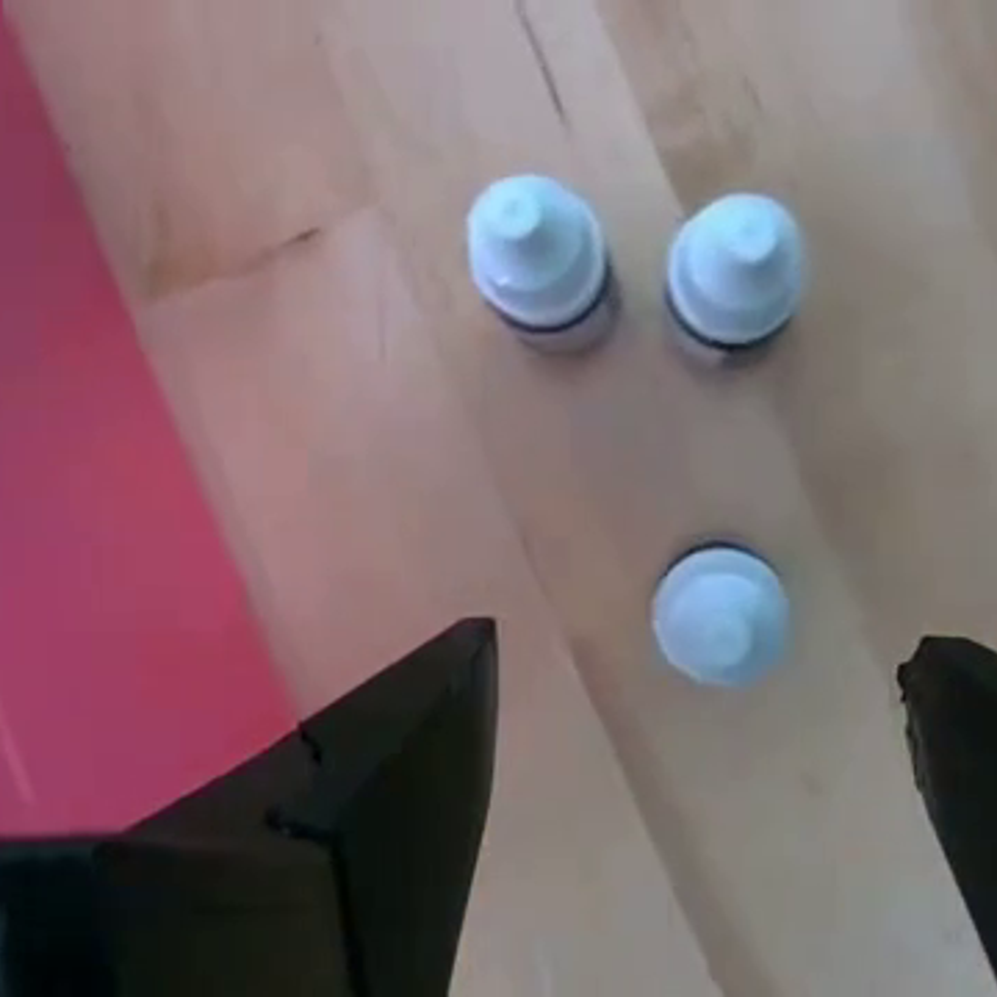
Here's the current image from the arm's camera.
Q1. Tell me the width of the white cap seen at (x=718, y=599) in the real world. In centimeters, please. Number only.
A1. 1.7

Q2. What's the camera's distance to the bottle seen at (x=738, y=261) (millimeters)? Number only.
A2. 104

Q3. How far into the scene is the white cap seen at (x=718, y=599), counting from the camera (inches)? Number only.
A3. 4.3

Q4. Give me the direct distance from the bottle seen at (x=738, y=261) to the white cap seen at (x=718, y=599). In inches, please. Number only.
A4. 1.6

